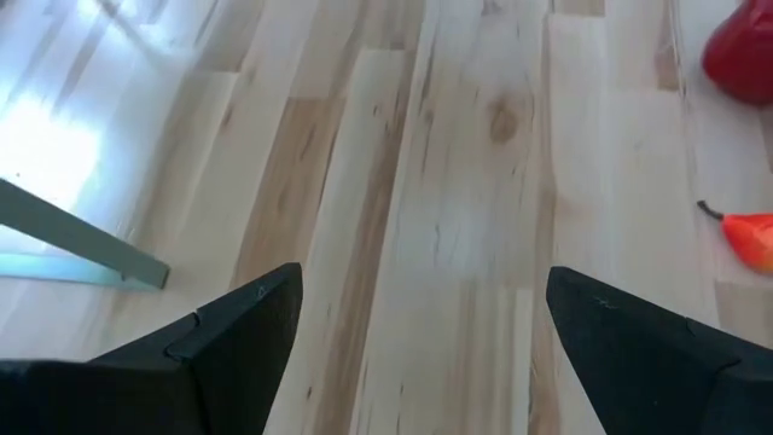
Question: How far is the orange oblong fruit laterally from where the fingertips are? Roughly is fine.
Answer: right 18 centimetres

Question: Robot self-check: advance 3.9 centimetres in gripper direction; still short of the orange oblong fruit? Yes or no?
Answer: yes

